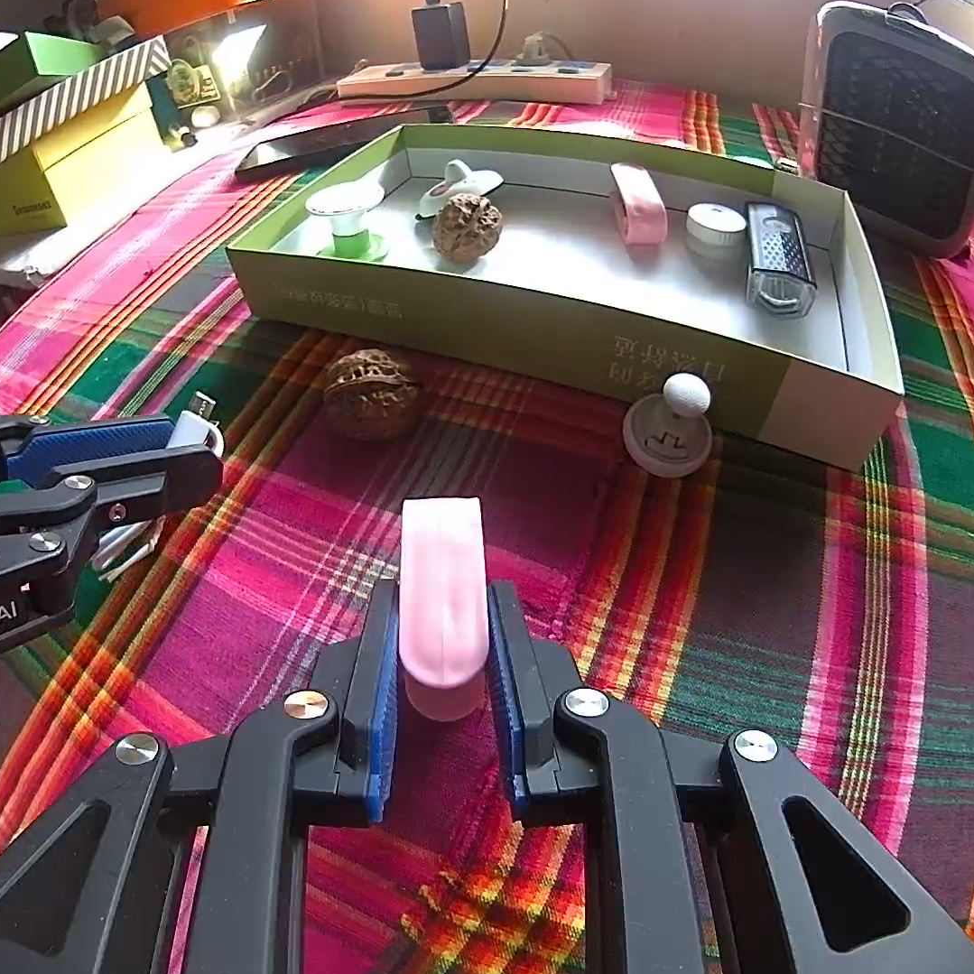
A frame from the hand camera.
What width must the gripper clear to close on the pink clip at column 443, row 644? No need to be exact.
Approximately 17 millimetres
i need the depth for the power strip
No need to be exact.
Approximately 378 millimetres
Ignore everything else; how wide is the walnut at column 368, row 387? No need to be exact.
Approximately 29 millimetres
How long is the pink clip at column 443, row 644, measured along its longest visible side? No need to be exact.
Approximately 48 millimetres
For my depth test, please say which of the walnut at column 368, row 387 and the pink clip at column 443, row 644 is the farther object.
The walnut
